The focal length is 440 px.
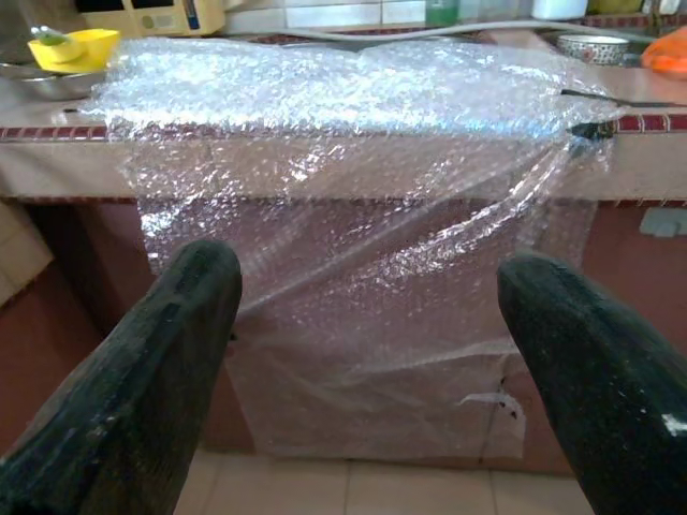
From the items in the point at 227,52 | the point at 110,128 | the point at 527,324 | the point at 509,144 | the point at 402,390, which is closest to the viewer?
the point at 527,324

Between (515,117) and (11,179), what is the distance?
21.05 inches

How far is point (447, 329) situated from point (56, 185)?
1.567ft

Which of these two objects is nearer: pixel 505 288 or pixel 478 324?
pixel 505 288

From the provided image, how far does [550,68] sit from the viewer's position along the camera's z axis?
0.431 m

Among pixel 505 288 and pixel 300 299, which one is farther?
pixel 300 299

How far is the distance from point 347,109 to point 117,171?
0.825 ft

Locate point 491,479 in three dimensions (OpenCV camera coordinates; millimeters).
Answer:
(291, 444, 856)

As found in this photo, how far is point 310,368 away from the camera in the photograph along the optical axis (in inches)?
26.23

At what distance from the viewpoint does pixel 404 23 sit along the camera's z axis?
0.843 metres

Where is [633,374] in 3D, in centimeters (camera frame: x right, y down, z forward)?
(4.2, 1.7, 6.2)

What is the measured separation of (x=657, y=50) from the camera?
19.08 inches

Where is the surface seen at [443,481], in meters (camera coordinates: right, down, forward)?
(0.198, 0.452, 0.863)

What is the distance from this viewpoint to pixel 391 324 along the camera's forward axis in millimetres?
541

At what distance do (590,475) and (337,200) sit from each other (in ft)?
1.211

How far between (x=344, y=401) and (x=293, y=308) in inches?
9.96

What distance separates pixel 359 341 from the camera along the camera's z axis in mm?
584

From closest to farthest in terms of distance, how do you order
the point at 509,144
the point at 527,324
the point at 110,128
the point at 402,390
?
1. the point at 527,324
2. the point at 509,144
3. the point at 110,128
4. the point at 402,390

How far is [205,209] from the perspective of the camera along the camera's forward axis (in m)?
0.453

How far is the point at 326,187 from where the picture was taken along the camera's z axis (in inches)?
16.38

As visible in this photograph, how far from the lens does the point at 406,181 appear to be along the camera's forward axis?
0.402 m

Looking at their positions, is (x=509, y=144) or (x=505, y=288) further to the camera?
(x=509, y=144)

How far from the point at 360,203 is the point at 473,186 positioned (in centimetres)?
10.9
